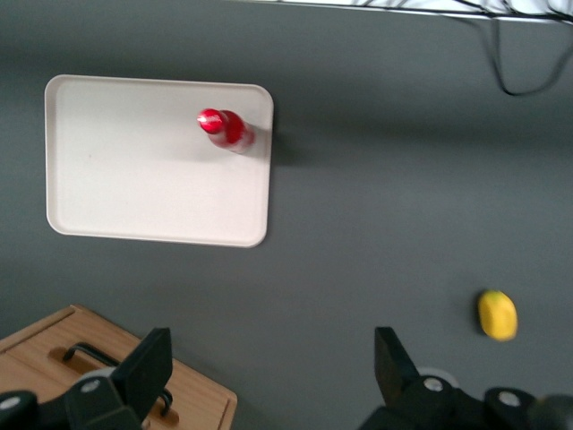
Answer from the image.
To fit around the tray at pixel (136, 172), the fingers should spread 26 centimetres.
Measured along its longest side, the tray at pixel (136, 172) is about 38 centimetres.
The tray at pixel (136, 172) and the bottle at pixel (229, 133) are 25 centimetres apart.
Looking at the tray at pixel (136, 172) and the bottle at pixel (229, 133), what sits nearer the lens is the bottle.
